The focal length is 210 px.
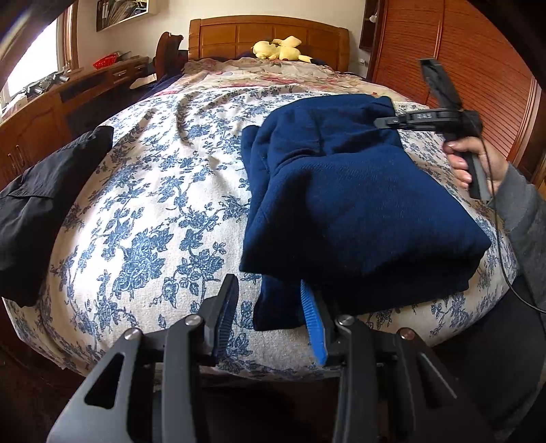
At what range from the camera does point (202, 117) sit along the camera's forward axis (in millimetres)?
410

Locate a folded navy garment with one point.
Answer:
(358, 204)

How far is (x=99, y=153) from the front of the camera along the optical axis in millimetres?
250

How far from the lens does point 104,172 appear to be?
246mm

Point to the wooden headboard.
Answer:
[266, 34]

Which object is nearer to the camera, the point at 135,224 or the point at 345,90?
the point at 135,224

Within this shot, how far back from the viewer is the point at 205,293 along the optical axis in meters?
0.133

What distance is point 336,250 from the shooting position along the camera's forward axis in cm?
11.5

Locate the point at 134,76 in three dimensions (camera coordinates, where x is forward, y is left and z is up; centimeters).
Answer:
(108.3, 110.1, 121.5)

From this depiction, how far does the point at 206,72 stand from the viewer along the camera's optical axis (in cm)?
98.4

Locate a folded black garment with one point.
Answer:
[41, 204]

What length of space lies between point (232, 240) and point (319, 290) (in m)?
0.086

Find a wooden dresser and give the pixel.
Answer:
(51,112)

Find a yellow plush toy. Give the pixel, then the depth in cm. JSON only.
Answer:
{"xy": [280, 49], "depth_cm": 123.7}

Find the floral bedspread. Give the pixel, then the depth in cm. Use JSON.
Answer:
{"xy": [154, 204], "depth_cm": 19.7}

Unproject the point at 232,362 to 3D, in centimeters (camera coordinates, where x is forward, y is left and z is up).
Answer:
(12.9, 2.8, -9.9)

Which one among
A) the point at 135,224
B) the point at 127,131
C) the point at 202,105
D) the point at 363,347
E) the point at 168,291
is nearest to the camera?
the point at 363,347

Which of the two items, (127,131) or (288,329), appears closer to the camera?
(288,329)

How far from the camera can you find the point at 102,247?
0.153 m

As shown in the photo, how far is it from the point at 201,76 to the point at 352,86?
34.08 inches

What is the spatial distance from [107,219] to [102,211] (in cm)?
2.3

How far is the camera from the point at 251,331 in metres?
0.131
